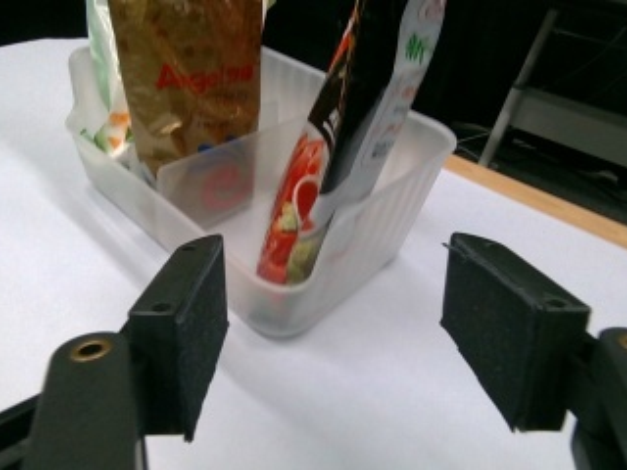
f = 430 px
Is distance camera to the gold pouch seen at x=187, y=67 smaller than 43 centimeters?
Yes.
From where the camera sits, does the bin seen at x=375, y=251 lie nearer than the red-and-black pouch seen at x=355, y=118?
No.
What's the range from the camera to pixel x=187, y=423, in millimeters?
71 millimeters.
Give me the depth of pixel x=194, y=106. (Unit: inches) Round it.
9 inches.
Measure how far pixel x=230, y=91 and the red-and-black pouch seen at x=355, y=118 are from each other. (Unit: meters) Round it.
0.12 meters.
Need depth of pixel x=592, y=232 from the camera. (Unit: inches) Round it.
16 inches.
